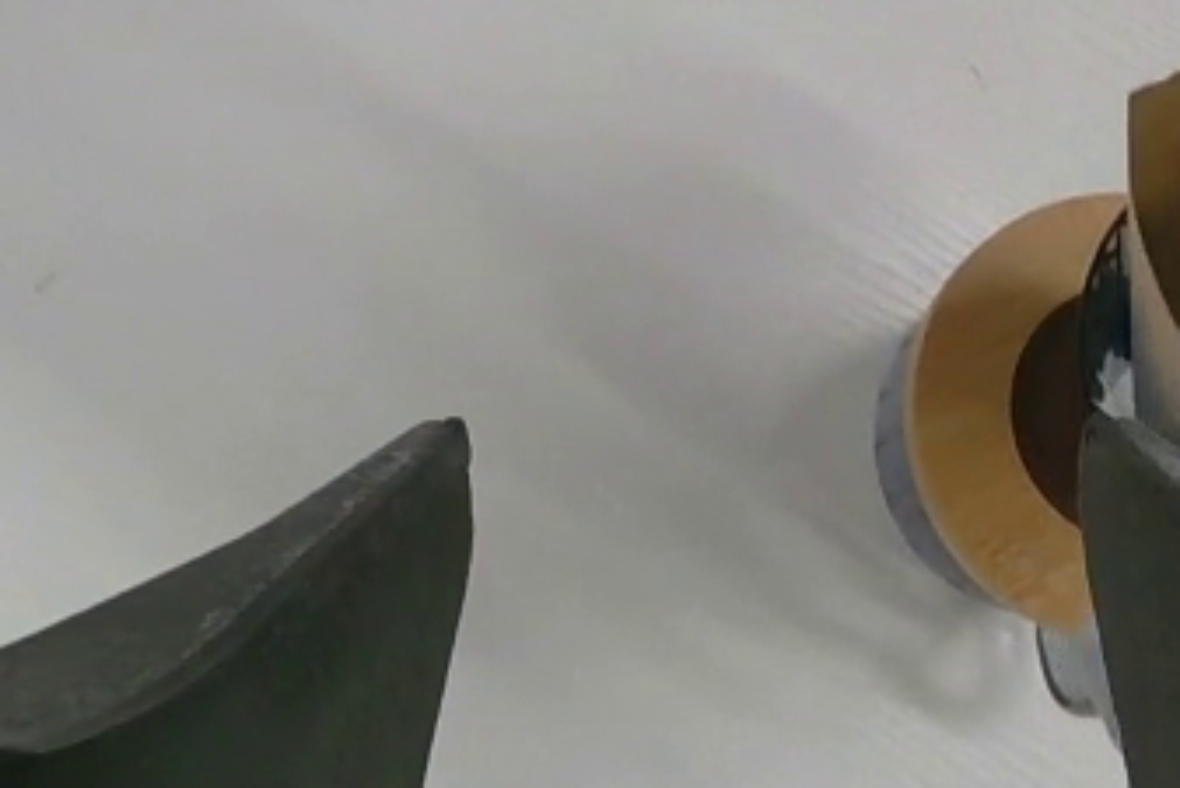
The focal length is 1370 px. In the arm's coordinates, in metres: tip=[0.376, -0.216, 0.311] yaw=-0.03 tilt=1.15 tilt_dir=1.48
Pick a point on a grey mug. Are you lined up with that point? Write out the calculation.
Grey mug: at (915, 467)
Going straight down, the gripper lands at: (666, 591)
Offset right in the picture ≈ 0.060 m
Offset up in the picture ≈ 0.027 m
Picture right, in the arm's axes = (cos(yaw), sin(yaw)) = (cos(-0.03), sin(-0.03)) = (1.000, -0.030)
Picture up, in the arm's axes = (-sin(yaw), cos(yaw)) = (0.030, 1.000)
Move = offset right × picture right + offset up × picture up = 0.060 × (1.000, -0.030) + 0.027 × (0.030, 1.000) = (0.061, 0.025) m
Goal = tip + move = (0.376, -0.216) + (0.061, 0.025) = (0.437, -0.191) m
Length of the move = √(0.061² + 0.025²) = 0.066 m
Lined up (within 0.02 m)? 0.066 ≥ 0.02, so no
